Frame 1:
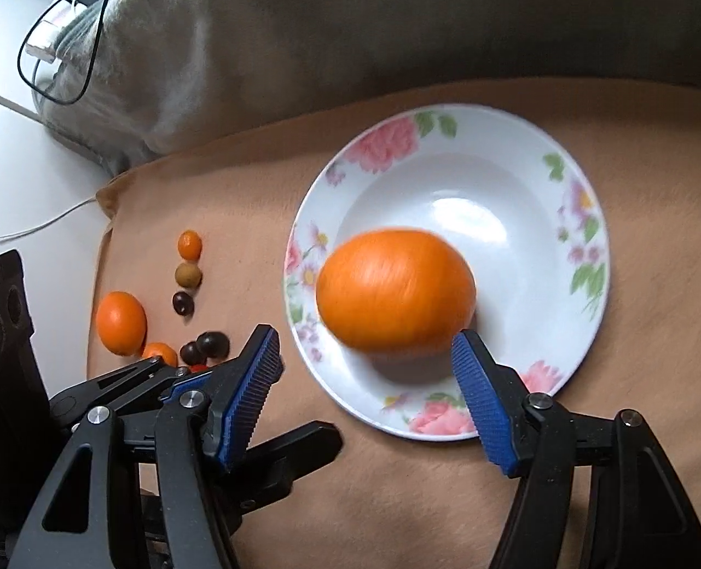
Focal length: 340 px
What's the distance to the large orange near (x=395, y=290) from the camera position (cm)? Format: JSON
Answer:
{"value_cm": 12.4}
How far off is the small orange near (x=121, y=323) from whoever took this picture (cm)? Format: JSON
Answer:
{"value_cm": 31.1}
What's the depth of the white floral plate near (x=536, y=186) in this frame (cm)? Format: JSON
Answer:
{"value_cm": 15.0}
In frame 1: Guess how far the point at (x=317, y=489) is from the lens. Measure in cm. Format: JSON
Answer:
{"value_cm": 20.8}
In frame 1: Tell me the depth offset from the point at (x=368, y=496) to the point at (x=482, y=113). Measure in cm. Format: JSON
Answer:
{"value_cm": -3.4}
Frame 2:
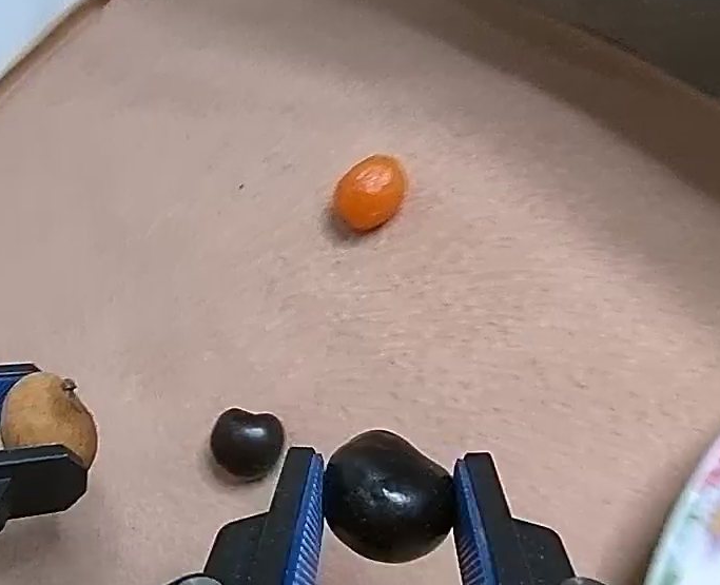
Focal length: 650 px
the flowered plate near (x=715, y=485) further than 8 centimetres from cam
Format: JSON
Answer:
{"value": true}
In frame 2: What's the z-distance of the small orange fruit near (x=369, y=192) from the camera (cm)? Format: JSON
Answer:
{"value_cm": 23.2}
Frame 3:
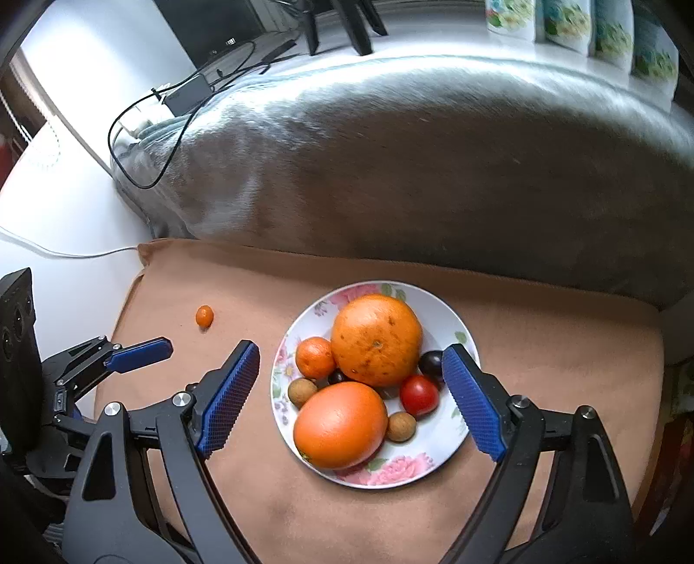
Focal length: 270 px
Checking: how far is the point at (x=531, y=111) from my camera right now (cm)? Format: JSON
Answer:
{"value_cm": 9.0}
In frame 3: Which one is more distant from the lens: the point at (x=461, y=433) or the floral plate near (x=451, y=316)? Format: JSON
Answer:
{"value": "floral plate near (x=451, y=316)"}
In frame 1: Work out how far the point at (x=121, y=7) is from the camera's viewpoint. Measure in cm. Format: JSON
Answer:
{"value_cm": 12.5}
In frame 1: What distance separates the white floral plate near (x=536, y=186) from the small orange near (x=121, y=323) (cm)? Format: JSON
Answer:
{"value_cm": 39.6}
